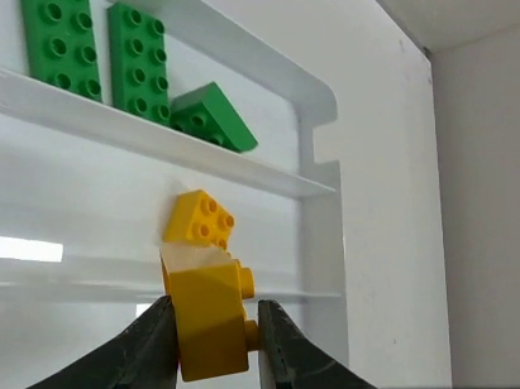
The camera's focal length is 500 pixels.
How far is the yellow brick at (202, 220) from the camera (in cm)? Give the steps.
True size ≈ 3.5 cm
Edge pixels: (172, 212), (232, 229)
Apparent size = √((232 − 172)² + (229 − 212)²) = 62 px
Distance = focal length × true size / apparent size = 500 × 3.5 / 62 = 28.2 cm
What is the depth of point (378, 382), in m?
0.479
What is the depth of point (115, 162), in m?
0.257
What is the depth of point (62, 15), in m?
0.223
